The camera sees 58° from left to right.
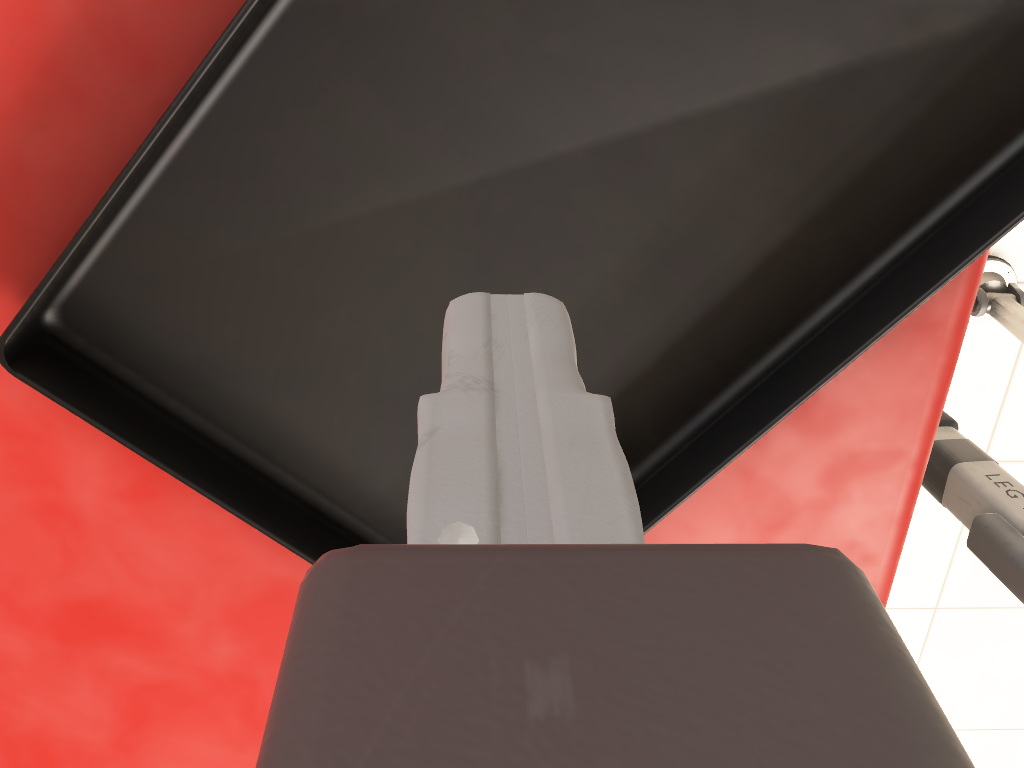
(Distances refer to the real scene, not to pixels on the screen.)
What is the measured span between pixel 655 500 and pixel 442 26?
0.19 m

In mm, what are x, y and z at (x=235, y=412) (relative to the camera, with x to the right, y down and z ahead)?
(-106, 11, 353)

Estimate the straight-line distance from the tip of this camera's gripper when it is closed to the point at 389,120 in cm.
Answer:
16.0

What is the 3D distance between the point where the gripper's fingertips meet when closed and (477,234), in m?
0.16

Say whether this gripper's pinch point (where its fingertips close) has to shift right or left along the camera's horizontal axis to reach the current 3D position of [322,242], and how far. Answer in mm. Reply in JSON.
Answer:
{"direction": "left", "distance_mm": 65}

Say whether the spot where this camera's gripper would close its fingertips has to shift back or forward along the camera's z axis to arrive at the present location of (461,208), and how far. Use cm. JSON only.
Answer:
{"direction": "forward", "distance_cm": 14.9}

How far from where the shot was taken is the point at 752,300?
33.9cm

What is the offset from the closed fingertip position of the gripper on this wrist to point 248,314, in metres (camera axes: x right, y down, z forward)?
(-0.095, -0.016, 0.165)

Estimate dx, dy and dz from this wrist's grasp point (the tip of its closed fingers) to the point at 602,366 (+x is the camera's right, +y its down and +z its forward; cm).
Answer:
(3.6, 0.2, 18.1)

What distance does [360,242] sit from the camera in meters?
0.32

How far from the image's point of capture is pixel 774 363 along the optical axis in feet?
1.14

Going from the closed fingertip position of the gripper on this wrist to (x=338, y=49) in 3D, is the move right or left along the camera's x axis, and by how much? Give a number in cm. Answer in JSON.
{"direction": "left", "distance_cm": 5.4}

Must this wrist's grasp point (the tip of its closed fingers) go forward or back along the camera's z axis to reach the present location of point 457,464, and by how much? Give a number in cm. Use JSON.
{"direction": "back", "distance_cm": 5.5}

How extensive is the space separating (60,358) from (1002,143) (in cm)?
33.6

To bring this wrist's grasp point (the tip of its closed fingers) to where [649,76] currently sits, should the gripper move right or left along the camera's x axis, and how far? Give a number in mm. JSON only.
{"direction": "right", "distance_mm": 46}

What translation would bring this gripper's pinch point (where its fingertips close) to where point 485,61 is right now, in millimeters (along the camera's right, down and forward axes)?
(-7, -95, 126)

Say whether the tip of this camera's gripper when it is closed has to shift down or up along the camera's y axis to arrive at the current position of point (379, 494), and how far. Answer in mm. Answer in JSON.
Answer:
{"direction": "down", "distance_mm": 54}

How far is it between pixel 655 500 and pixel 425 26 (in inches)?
7.43

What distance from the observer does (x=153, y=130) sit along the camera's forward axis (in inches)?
10.63

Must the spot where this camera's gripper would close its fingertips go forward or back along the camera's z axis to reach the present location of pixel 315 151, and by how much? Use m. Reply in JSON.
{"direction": "forward", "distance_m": 0.138}
